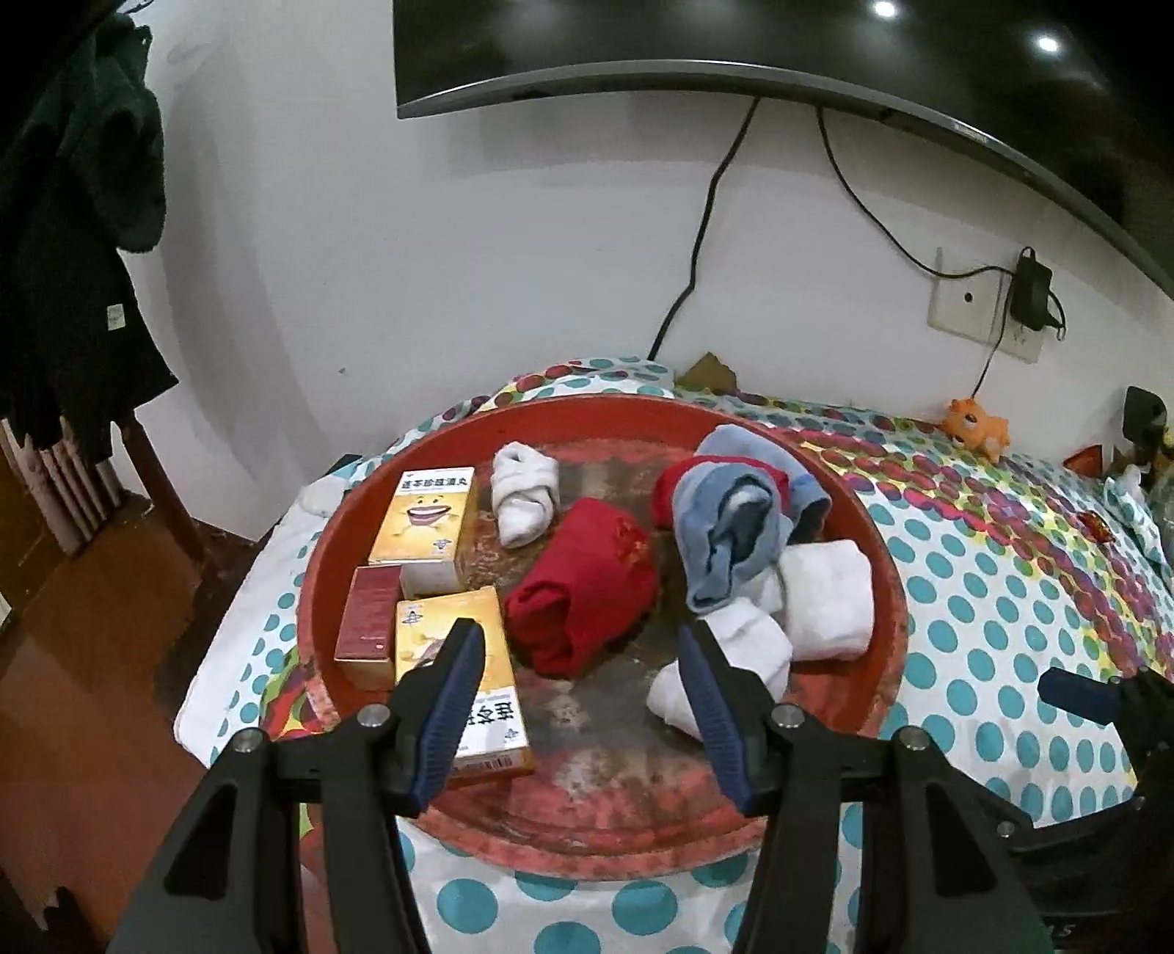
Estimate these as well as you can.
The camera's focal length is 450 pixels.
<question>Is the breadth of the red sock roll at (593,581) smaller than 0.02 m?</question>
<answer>no</answer>
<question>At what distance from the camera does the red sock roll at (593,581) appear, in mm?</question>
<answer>188 mm</answer>
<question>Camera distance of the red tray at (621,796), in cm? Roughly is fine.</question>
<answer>15 cm</answer>
